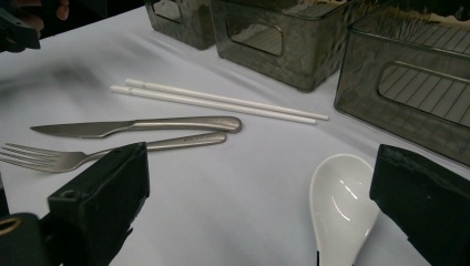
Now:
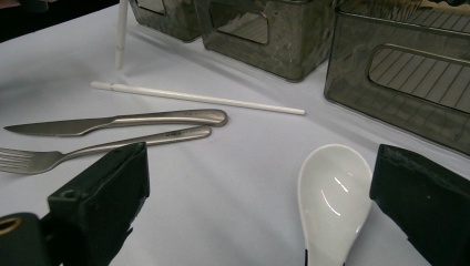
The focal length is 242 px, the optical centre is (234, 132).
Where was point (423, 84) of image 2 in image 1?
[429, 100]
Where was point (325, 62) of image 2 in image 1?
[335, 74]
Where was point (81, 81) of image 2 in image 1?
[100, 85]
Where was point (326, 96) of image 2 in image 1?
[336, 107]
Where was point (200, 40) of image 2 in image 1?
[214, 48]
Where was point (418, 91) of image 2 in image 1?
[424, 106]
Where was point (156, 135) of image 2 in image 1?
[174, 140]
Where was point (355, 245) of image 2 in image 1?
[363, 249]
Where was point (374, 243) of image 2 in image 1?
[380, 247]
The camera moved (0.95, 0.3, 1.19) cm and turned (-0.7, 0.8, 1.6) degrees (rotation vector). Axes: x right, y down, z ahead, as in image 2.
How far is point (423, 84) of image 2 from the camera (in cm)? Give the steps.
In image 1: (429, 100)
Lens distortion: small
Without the rotation = (429, 100) rotated by (0.7, -0.8, -1.6) degrees = (423, 92)
Shift in y = 92 - 84 = 8 px, too small to triangulate
Estimated depth ≈ 21.2 cm
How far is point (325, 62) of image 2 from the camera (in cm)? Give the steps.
In image 1: (335, 74)
Lens distortion: small
Without the rotation = (335, 74) rotated by (0.7, -0.8, -1.6) degrees = (330, 68)
Shift in y = 68 - 62 = 6 px, too small to triangulate
Estimated depth ≈ 25.8 cm
